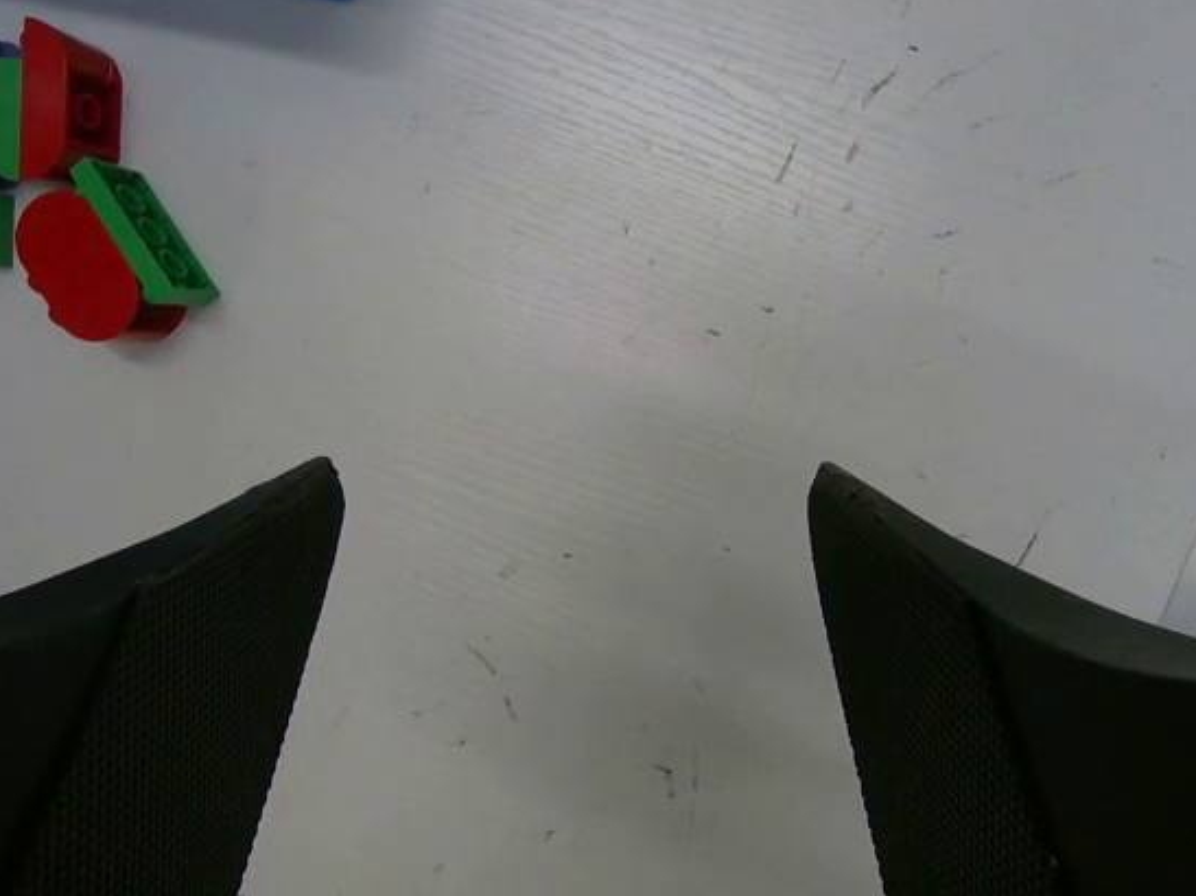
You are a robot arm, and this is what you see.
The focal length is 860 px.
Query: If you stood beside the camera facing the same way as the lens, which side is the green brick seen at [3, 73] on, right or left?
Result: left
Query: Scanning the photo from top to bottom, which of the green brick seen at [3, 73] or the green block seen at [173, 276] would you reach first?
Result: the green brick
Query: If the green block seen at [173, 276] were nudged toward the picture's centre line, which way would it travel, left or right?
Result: right
